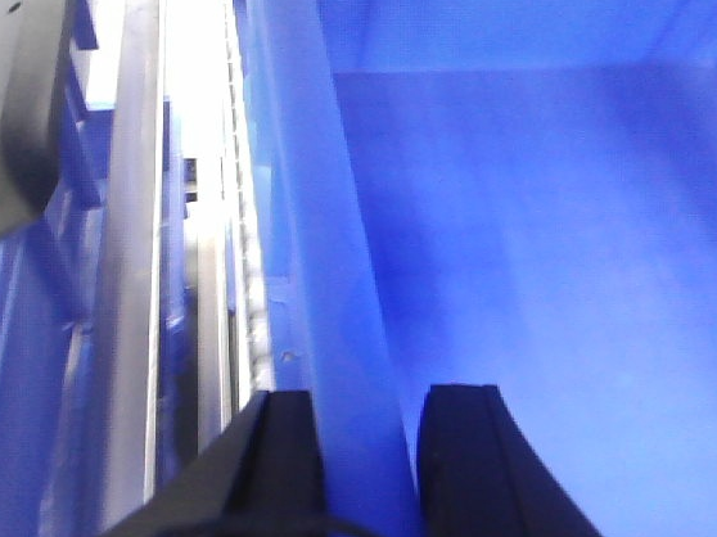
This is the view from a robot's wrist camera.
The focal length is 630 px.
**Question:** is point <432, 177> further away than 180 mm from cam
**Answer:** yes

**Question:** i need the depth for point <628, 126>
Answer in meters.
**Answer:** 0.371 m

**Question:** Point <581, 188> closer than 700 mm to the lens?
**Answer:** yes

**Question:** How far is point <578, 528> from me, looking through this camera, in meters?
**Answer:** 0.074 m

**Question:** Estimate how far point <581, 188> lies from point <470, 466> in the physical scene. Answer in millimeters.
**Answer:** 292 mm

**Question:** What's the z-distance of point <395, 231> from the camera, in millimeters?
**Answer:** 325 mm

